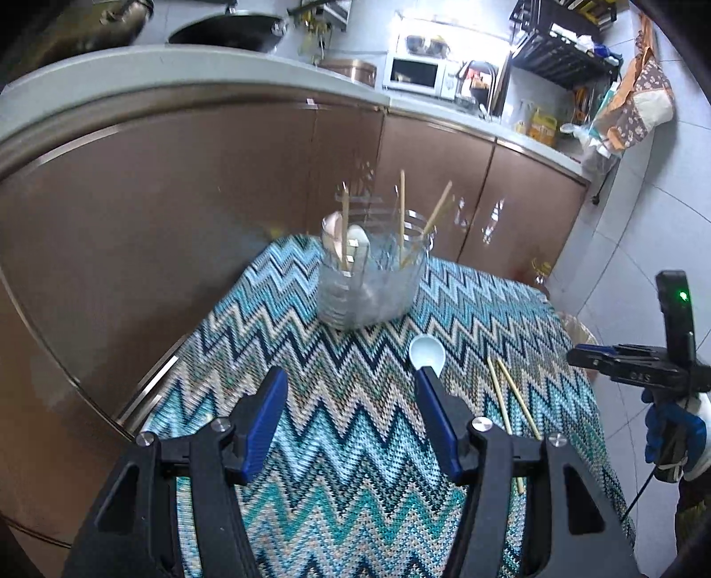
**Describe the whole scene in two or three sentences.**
This is a kitchen with brown cabinets, a light countertop and tiled walls. In front of the cabinets is a surface covered in a blue, white and grey zigzag pattern, holding a clear container of utensils, a white spoon and a pair of sticks. Gripper jaws with blue pads reach in from the bottom, and a gloved hand holds another black device on the right.

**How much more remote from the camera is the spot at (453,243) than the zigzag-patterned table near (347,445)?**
89.5 cm

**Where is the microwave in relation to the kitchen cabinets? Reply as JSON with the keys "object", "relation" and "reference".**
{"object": "microwave", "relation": "on the counter above", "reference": "kitchen cabinets"}

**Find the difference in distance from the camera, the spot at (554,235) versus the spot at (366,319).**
56.1 cm

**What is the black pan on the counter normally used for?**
Cooking or frying food.

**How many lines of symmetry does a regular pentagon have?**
A regular pentagon has five lines of symmetry.

